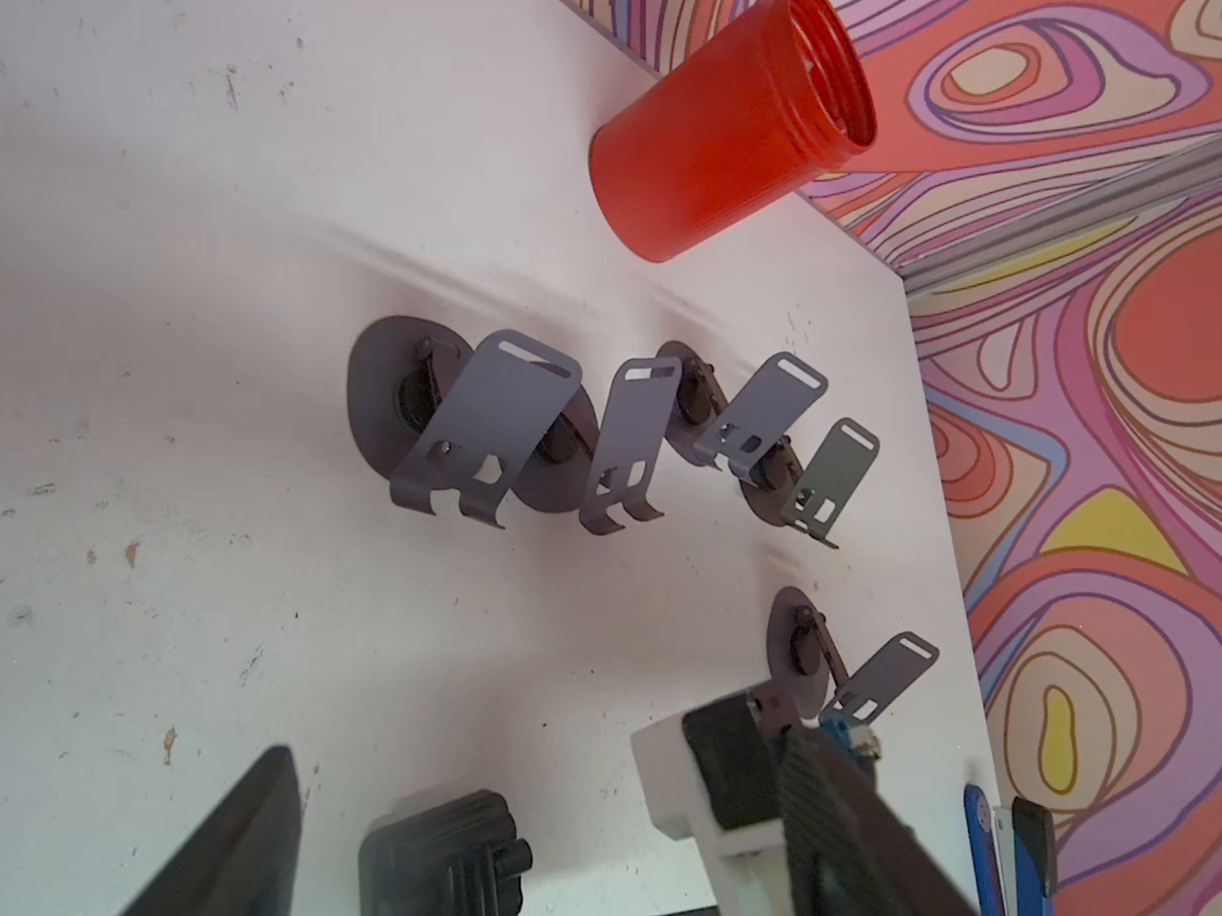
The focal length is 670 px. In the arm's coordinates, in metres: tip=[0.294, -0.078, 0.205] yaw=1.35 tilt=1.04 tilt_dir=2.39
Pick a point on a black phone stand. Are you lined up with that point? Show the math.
Black phone stand: pixel (445, 907)
Going straight down, the gripper lands at: (157, 724)
Error right in the picture ≈ 0.108 m
Error up in the picture ≈ -0.064 m
Picture right, in the arm's axes = (cos(yaw), sin(yaw)) = (cos(1.35), sin(1.35)) = (0.219, 0.976)
Picture up, in the arm's axes = (-sin(yaw), cos(yaw)) = (-0.976, 0.219)
Move = error right × picture right + error up × picture up = 0.108 × (0.219, 0.976) + (-0.064) × (-0.976, 0.219) = (0.086, 0.091) m
New position = tip + move = (0.294, -0.078) + (0.086, 0.091) = (0.380, 0.013) m
Distance to move = √(0.086² + 0.091²) = 0.125 m
Lined up (within 0.02 m)? 0.125 ≥ 0.02, so no
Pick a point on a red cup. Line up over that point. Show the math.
Red cup: pixel (730, 129)
Going straight down, the gripper lands at: (157, 724)
Error right in the picture ≈ 0.236 m
Error up in the picture ≈ 0.301 m
Picture right, in the arm's axes = (cos(yaw), sin(yaw)) = (cos(1.35), sin(1.35)) = (0.219, 0.976)
Picture up, in the arm's axes = (-sin(yaw), cos(yaw)) = (-0.976, 0.219)
Move = error right × picture right + error up × picture up = 0.236 × (0.219, 0.976) + 0.301 × (-0.976, 0.219) = (-0.242, 0.296) m
New position = tip + move = (0.294, -0.078) + (-0.242, 0.296) = (0.052, 0.218) m
Distance to move = √((-0.242)² + 0.296²) = 0.382 m
Lined up already (within 0.02 m)? 0.382 ≥ 0.02, so no
